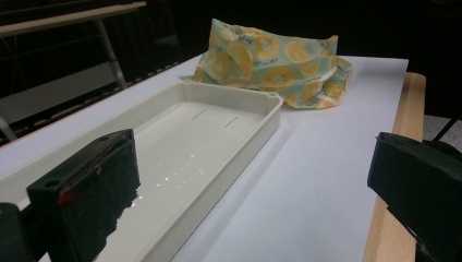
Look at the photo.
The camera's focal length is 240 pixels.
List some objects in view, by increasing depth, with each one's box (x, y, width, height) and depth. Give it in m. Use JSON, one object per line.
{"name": "white plastic tray", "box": [0, 83, 282, 178], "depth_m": 0.325}
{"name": "lemon print fabric pouch", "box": [191, 19, 160, 90], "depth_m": 0.351}

